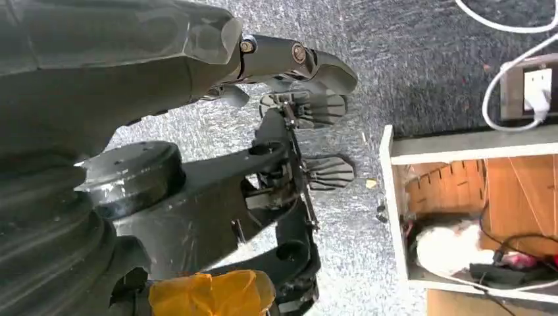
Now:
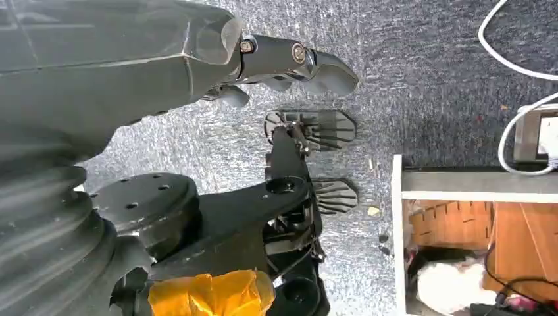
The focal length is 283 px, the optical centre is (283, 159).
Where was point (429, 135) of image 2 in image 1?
[417, 103]
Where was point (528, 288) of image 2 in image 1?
[525, 245]
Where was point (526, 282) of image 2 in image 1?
[523, 238]
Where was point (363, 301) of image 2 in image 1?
[370, 275]
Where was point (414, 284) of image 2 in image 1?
[413, 250]
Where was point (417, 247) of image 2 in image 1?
[415, 214]
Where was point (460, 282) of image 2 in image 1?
[457, 243]
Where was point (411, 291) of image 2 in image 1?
[412, 258]
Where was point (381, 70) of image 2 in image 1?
[365, 43]
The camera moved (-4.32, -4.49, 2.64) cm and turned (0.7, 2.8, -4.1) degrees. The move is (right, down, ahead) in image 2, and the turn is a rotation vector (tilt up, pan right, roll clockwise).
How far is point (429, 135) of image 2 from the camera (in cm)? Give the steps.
In image 1: (417, 103)
Lens distortion: small
With the camera's turn undone = (417, 103) rotated by (-0.7, -2.8, 4.1) degrees = (404, 117)
Parallax in x = 404 - 429 = -25 px
Pixels from centre = 404 - 283 = 121 px
Depth = (focal length × move right - pixels from centre × move ahead) / parallax = (283 × (-4.32) - 121 × 2.64) / (-25) = (-1222.56 - 319.44) / (-25) = -1542 / (-25) = 61.7 cm
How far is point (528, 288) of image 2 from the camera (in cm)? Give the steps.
In image 1: (525, 245)
Lens distortion: small
With the camera's turn undone = (525, 245) rotated by (-0.7, -2.8, 4.1) degrees = (496, 261)
Parallax in x = 496 - 528 = -32 px
Pixels from centre = 496 - 283 = 213 px
Depth = (focal length × move right - pixels from centre × move ahead) / parallax = (283 × (-4.32) - 213 × 2.64) / (-32) = (-1222.56 - 562.32) / (-32) = -1784.88 / (-32) = 55.8 cm
